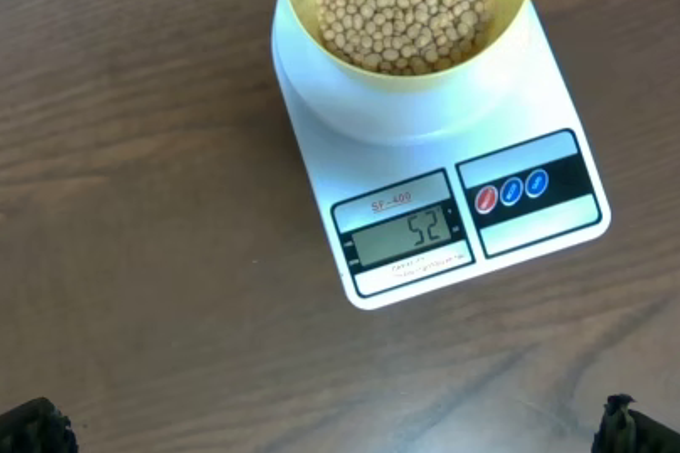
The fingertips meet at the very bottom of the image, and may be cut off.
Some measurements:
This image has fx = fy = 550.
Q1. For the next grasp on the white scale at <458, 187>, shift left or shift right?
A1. Right, that's it.

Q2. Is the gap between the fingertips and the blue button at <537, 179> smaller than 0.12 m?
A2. No

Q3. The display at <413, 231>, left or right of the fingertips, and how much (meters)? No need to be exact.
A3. 0.04 m right.

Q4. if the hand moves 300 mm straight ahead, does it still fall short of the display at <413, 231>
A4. No

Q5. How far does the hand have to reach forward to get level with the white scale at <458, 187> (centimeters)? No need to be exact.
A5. 22 cm.

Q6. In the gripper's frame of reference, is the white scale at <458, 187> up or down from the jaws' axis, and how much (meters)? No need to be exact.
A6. Move the gripper 0.03 m down.

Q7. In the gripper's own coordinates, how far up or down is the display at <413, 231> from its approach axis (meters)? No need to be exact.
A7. You'd move 0.05 m down.

